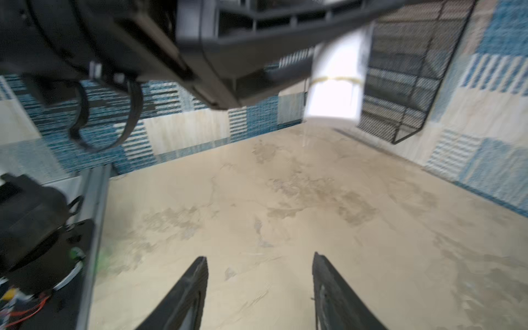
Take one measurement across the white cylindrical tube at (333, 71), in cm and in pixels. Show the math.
Real size ≈ 2.3 cm
Edge pixels: (312, 68), (365, 77)
Size in pixels = sqrt((365 - 312)^2 + (77 - 68)^2) = 54 px
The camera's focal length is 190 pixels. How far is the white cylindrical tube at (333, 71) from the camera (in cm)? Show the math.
Distance from the camera = focal length * real size / size in pixels = 190 * 2.3 / 54 = 8.1 cm
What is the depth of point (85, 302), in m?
0.251
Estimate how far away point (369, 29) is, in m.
0.079
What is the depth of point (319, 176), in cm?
46.6
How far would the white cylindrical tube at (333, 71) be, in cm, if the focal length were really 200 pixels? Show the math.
Distance from the camera = focal length * real size / size in pixels = 200 * 2.3 / 54 = 8.5 cm
